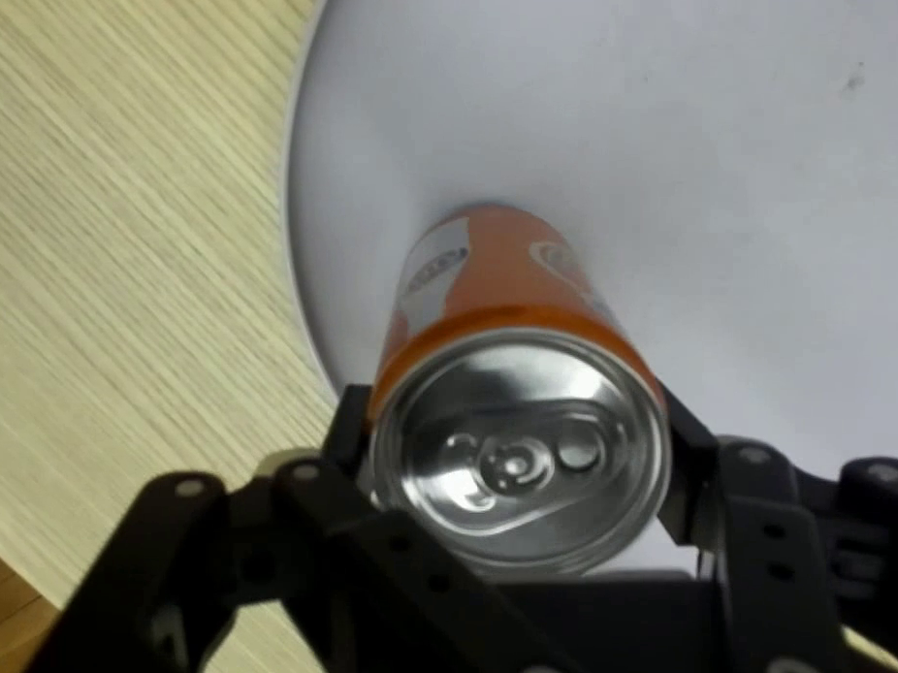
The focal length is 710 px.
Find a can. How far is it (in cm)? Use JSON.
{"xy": [522, 437], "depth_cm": 13.6}
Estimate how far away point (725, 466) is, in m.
0.115
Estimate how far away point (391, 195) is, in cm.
21.6
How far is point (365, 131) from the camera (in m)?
0.210
